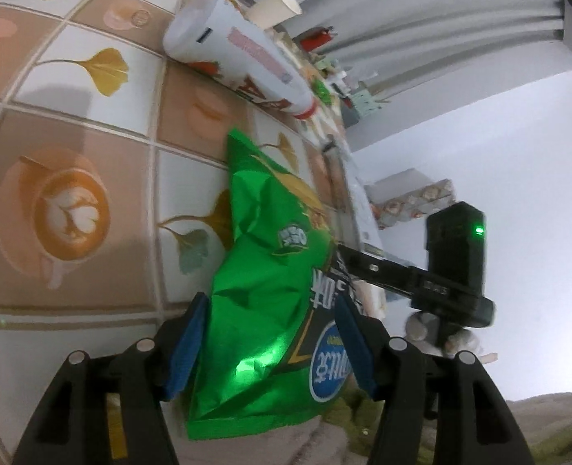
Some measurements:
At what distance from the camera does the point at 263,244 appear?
about 5.2 inches
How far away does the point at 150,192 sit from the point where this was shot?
about 4.6 inches
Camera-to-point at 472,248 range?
about 7.2 inches
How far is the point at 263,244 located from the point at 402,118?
about 60.7 inches
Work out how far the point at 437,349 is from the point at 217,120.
about 11.2 inches
